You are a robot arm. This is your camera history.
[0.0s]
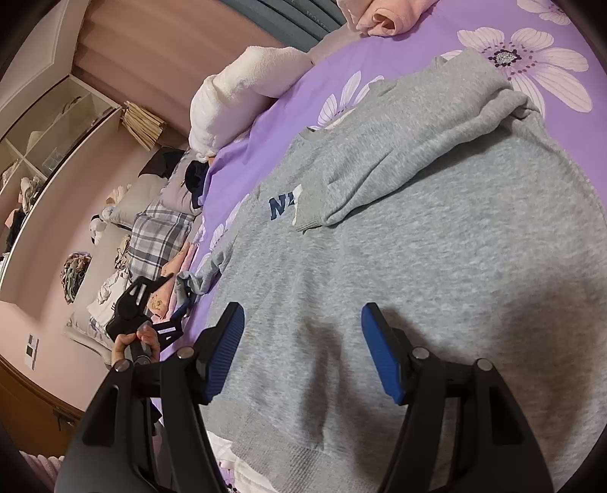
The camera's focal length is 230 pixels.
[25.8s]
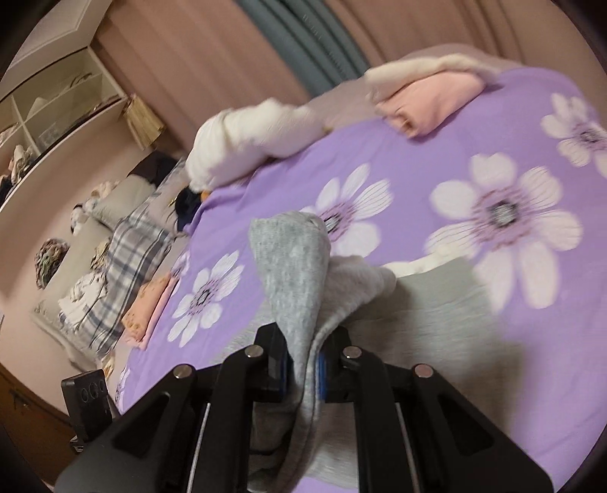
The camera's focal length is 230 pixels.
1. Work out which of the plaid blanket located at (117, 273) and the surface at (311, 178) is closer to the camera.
surface at (311, 178)
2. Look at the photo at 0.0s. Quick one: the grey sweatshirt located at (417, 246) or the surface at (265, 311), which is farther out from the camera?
surface at (265, 311)
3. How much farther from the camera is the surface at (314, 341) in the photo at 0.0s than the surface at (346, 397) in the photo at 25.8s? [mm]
77
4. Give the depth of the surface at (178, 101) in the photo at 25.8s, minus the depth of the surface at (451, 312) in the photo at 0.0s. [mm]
1118
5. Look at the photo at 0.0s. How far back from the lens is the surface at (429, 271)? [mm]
114
